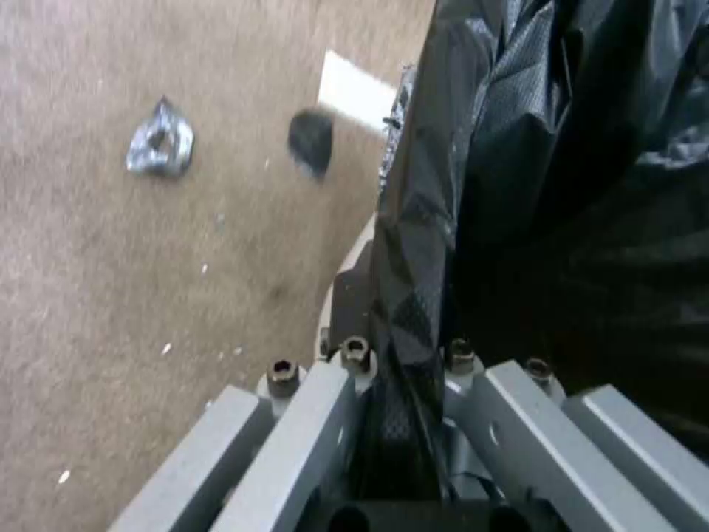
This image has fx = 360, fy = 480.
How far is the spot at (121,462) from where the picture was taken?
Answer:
About 30 centimetres.
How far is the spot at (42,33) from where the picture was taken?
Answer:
About 32 centimetres.
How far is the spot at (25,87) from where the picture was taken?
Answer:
About 31 centimetres.
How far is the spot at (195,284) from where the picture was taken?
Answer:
About 34 centimetres.
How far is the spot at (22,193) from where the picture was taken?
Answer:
About 30 centimetres.
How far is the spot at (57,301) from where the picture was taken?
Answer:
About 30 centimetres.
